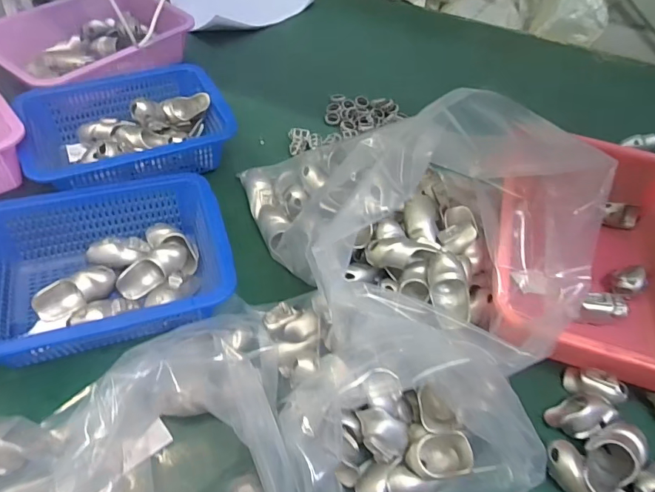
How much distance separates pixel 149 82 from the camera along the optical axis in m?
0.670

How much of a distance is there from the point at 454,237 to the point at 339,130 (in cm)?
29.2

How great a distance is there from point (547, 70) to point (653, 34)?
1.177 metres

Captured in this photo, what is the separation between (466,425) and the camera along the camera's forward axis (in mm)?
393

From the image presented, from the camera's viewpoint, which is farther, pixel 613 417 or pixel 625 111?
pixel 625 111

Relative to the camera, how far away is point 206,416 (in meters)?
0.433

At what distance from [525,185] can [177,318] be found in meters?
0.389

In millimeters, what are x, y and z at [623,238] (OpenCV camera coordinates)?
(417, -10, 641)

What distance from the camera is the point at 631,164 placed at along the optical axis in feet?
2.170

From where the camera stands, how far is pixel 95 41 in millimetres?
782

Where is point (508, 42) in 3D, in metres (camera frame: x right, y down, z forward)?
(0.388, -0.438, 0.975)

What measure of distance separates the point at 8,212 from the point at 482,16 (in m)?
1.602

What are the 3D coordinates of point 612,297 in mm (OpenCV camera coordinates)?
(337, 61, 537)

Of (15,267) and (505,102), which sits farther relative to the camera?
(15,267)

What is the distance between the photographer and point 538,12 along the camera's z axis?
153.2 centimetres

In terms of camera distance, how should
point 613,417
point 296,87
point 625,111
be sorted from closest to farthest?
1. point 613,417
2. point 296,87
3. point 625,111

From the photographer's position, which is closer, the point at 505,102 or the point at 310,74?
the point at 505,102

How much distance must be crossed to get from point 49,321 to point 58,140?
0.296 meters

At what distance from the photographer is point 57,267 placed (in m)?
0.529

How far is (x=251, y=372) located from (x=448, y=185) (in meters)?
0.354

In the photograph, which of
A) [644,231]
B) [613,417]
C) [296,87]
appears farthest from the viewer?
[296,87]

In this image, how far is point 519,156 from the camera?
46.0 centimetres

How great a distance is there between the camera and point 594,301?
543 millimetres
